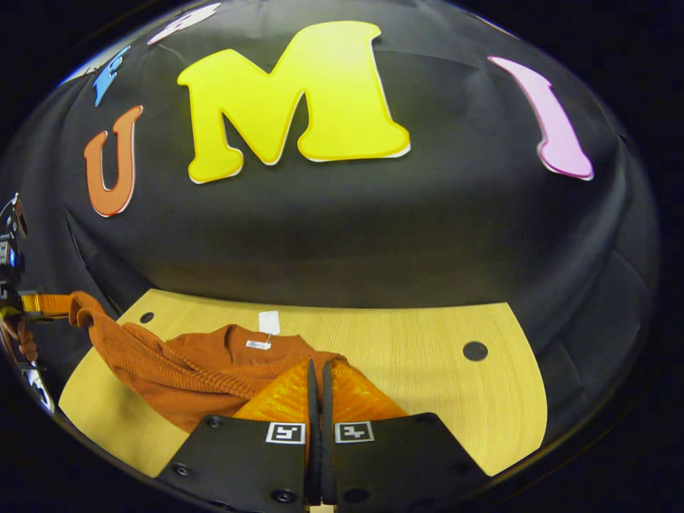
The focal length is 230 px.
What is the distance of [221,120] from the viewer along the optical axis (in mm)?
270

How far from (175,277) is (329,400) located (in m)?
0.61

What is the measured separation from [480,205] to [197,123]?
502 millimetres

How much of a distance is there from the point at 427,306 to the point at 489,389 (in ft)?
0.87

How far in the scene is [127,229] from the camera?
0.40 m

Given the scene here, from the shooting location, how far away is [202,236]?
39.7 centimetres

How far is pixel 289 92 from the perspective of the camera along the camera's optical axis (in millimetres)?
248

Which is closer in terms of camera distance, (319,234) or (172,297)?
(319,234)

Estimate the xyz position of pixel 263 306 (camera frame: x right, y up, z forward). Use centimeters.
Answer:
(-19.8, -14.3, 54.3)

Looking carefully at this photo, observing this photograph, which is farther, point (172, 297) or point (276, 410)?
point (172, 297)

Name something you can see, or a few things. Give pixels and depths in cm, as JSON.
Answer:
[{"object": "garment", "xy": [204, 353], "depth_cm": 37.9}, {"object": "tag", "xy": [268, 321], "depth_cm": 49.2}, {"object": "light wooden table", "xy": [432, 387], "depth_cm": 31.0}]

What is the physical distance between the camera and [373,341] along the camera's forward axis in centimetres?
42.6

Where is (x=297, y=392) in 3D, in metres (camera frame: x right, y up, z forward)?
(-0.021, -0.077, 0.094)

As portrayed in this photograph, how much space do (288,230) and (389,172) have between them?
19.5 cm

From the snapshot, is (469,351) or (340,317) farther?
(340,317)

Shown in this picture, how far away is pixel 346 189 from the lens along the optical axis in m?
0.33

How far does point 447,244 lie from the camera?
37.2 centimetres

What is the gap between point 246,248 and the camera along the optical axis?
0.41 m
